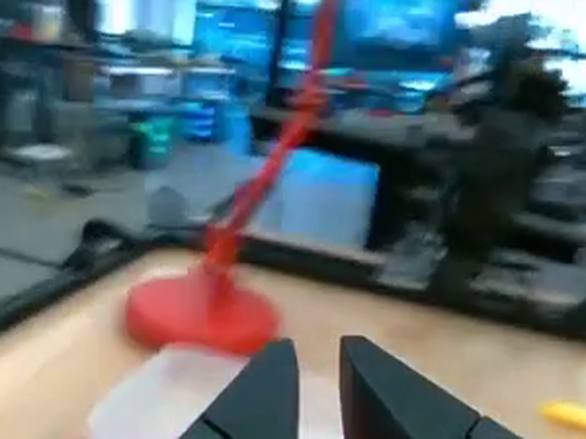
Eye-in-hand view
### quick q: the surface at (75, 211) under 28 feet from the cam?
yes

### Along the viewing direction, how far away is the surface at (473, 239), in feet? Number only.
2.5

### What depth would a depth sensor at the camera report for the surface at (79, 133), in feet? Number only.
15.3

